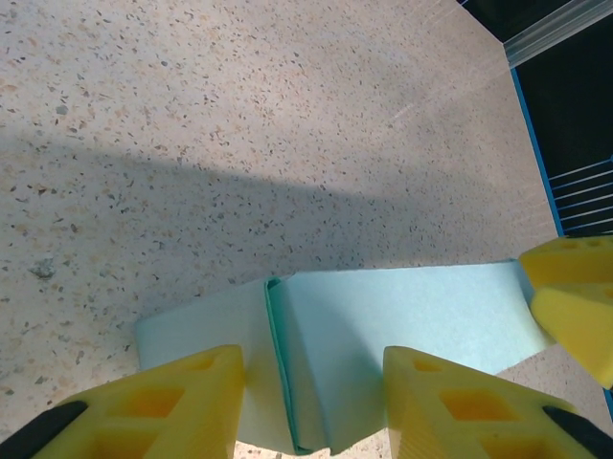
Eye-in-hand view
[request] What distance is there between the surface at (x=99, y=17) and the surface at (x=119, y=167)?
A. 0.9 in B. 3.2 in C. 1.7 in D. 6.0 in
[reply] B. 3.2 in
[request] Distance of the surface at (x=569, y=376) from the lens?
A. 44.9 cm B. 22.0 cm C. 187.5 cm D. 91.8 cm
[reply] A. 44.9 cm
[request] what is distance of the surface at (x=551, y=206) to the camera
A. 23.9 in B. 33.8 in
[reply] A. 23.9 in
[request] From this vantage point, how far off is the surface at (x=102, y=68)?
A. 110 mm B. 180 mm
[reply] B. 180 mm
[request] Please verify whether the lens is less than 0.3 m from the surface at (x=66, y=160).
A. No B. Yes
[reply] B. Yes
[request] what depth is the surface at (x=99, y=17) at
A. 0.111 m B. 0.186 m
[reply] B. 0.186 m
